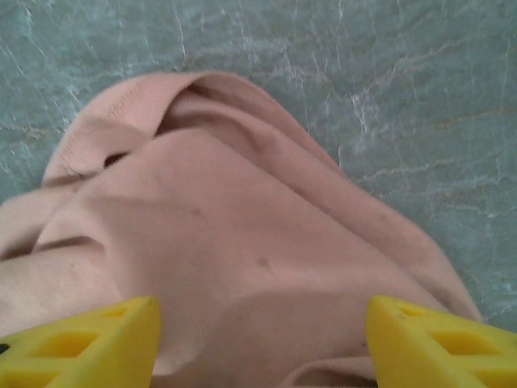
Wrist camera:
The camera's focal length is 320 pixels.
(1) What is the two-direction offset between the gripper axis and the pink fabric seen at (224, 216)?
Solution: 1.5 cm to the left and 0.9 cm up.
(2) How far does the TCP still need to travel forward to reach the level of the pink fabric?
Solution: Around 3.9 cm.
